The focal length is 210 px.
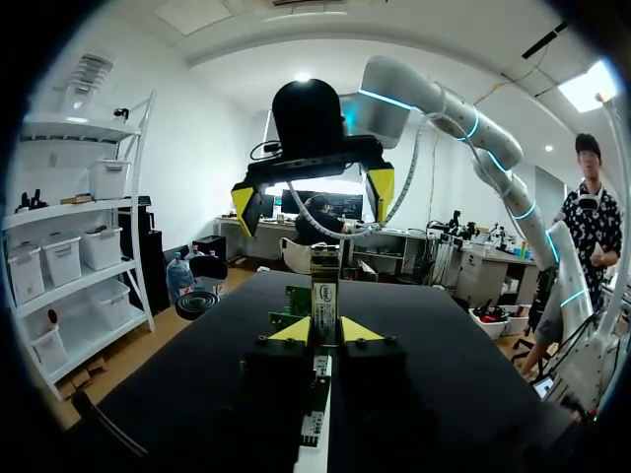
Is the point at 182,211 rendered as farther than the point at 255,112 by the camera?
No

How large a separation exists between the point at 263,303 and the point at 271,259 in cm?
287.5

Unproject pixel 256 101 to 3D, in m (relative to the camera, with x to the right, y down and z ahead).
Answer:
(-1.072, -2.188, 2.604)

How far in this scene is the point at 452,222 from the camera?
84.33 inches

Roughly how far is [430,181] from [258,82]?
284.6 cm

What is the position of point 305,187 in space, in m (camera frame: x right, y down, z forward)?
(-0.303, -0.813, 3.091)

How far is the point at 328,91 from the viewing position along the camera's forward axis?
0.163m

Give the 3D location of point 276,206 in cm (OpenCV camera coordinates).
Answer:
(-76.3, -54.4, 318.3)

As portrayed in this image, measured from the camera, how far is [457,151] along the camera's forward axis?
256.9cm

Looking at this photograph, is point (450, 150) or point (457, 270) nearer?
point (457, 270)

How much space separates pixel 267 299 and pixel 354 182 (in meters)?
2.682

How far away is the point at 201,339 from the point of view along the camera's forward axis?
311mm

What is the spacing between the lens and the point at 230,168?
275.3cm

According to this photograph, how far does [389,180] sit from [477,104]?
3009 millimetres

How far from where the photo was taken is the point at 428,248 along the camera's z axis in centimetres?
244.9

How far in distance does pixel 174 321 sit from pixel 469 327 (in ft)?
6.338

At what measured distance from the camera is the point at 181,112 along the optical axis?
5.183 feet

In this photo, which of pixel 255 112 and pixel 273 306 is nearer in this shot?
pixel 273 306

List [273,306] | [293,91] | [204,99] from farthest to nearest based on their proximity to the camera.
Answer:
[204,99], [273,306], [293,91]

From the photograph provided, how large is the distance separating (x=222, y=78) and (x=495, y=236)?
4288mm

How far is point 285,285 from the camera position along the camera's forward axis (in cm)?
64.0

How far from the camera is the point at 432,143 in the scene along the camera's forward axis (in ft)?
8.731

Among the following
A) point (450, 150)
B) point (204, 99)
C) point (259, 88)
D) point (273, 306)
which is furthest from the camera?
point (450, 150)
